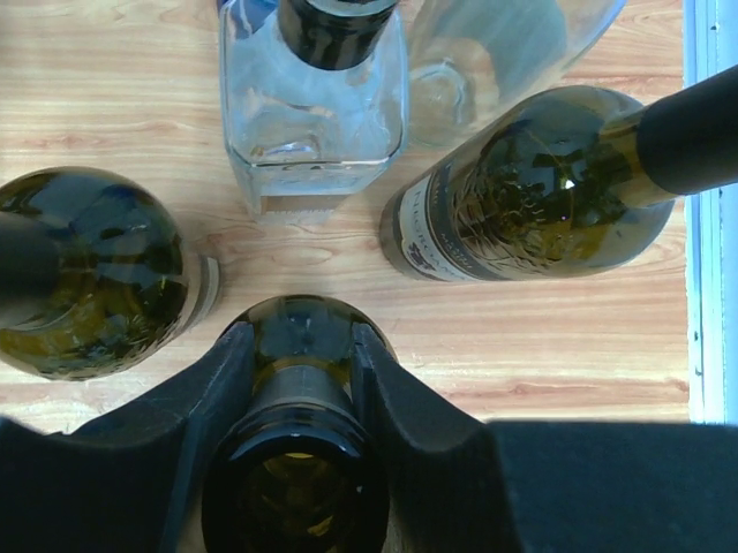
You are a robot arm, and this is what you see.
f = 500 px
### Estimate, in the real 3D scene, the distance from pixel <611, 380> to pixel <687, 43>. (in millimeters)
About 293 millimeters, straight-line.

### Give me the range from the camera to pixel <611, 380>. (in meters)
I'd estimate 0.409 meters.

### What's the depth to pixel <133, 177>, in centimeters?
Pixel <133, 177> sits about 33.6 centimeters away.

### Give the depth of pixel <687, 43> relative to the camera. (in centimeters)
Approximately 44.1 centimeters.

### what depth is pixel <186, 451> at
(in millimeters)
Roughly 75 millimeters from the viewpoint.

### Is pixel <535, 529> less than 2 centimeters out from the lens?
No

